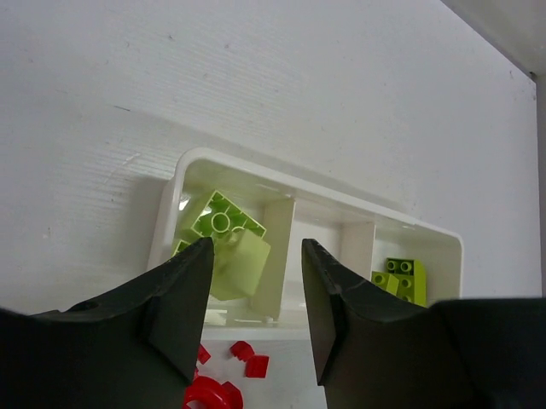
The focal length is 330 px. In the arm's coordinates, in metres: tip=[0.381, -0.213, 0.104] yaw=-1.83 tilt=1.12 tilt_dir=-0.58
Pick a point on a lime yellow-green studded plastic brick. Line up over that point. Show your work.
Lime yellow-green studded plastic brick: at (241, 251)
Spot straight below the gripper: (188, 248)
Error right in the picture ≈ 0.019 m
Error up in the picture ≈ -0.002 m
Picture right, in the arm's axes = (cos(yaw), sin(yaw)) = (cos(-1.83), sin(-1.83)) = (-0.256, -0.967)
Picture up, in the arm's axes = (-sin(yaw), cos(yaw)) = (0.967, -0.256)
Move = error right × picture right + error up × picture up = 0.019 × (-0.256, -0.967) + (-0.002) × (0.967, -0.256) = (-0.007, -0.018) m
Target = tip + move = (0.381, -0.213) + (-0.007, -0.018) = (0.374, -0.231) m
Distance to move = √((-0.007)² + (-0.018)²) = 0.019 m
Already lined up (within 0.02 m)? 0.019 < 0.02, so yes
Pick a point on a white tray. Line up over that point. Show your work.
White tray: at (363, 233)
Spot straight below the gripper: (188, 248)
Error right in the picture ≈ 0.143 m
Error up in the picture ≈ 0.013 m
Picture right, in the arm's axes = (cos(yaw), sin(yaw)) = (cos(-1.83), sin(-1.83)) = (-0.256, -0.967)
Picture up, in the arm's axes = (-sin(yaw), cos(yaw)) = (0.967, -0.256)
Move = error right × picture right + error up × picture up = 0.143 × (-0.256, -0.967) + 0.013 × (0.967, -0.256) = (-0.024, -0.142) m
Target = tip + move = (0.381, -0.213) + (-0.024, -0.142) = (0.357, -0.355) m
Distance to move = √((-0.024)² + (-0.142)²) = 0.144 m
Already lined up (within 0.02 m)? 0.144 ≥ 0.02, so no
